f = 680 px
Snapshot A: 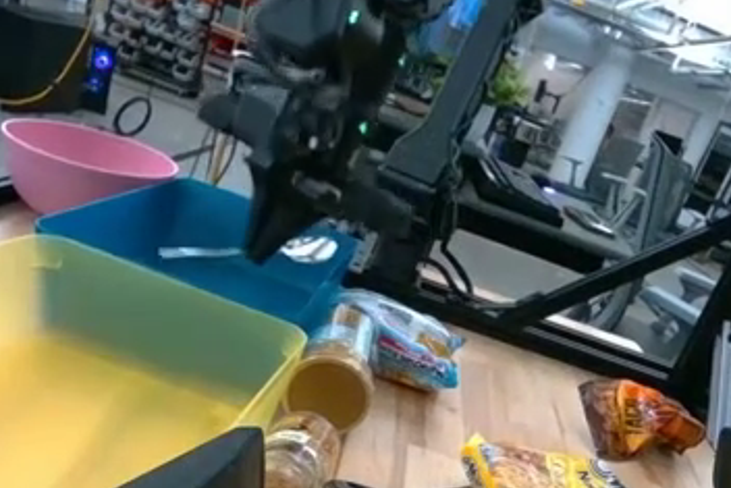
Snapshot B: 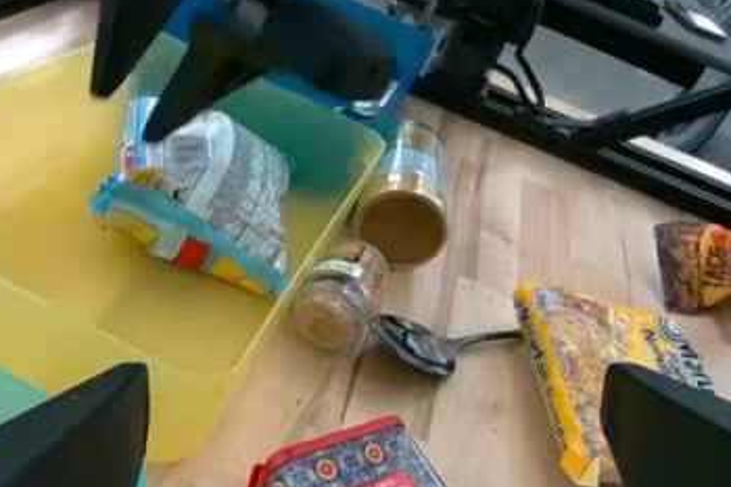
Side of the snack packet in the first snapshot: right.
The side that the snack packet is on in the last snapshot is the left.
